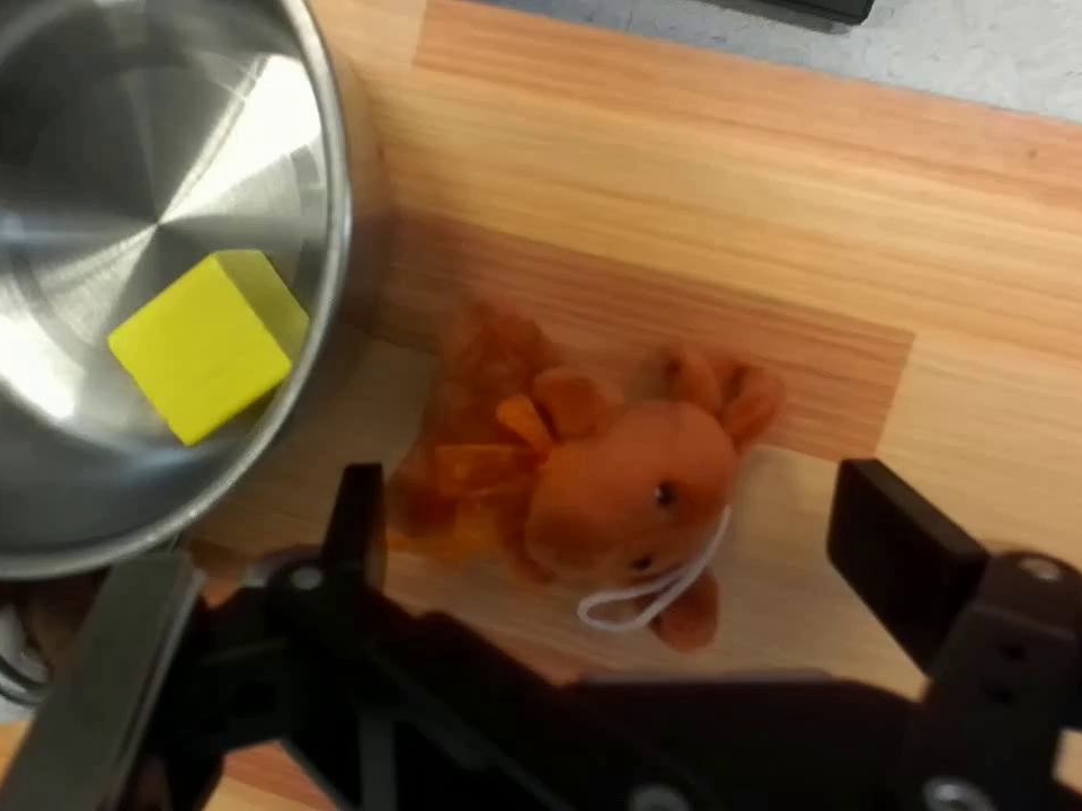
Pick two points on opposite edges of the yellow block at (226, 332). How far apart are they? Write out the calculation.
True span ≈ 4.0 cm
Endpoints: (144, 394), (288, 287)
Span in the image = √((288 - 144)² + (394 - 287)²) = 179 px
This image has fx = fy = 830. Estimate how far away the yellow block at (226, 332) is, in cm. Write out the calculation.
Depth = focal length × true span / span in the image = 830 × 4.0 / 179 = 18.5 cm
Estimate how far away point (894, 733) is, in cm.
8.6
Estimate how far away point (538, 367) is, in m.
0.188
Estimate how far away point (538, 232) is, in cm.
19.5
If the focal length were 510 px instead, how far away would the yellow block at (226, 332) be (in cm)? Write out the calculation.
Depth = focal length × true span / span in the image = 510 × 4.0 / 179 = 11.4 cm
